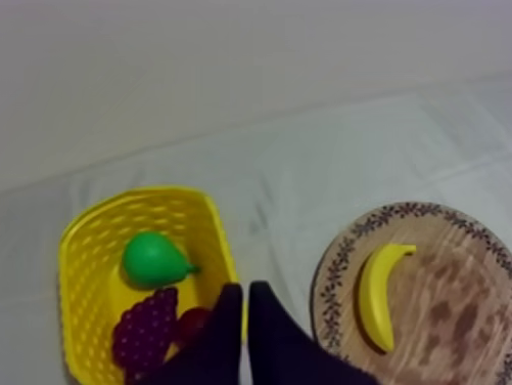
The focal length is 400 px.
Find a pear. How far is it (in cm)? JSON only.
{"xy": [153, 259], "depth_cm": 48.2}
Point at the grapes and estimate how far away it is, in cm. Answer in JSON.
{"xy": [143, 333], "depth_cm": 43.6}
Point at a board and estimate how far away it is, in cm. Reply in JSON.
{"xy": [470, 317], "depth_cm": 43.4}
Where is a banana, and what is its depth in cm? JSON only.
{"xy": [377, 297], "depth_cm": 44.2}
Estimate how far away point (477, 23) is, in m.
0.610
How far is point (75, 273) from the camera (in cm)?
43.2
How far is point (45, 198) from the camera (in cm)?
65.2
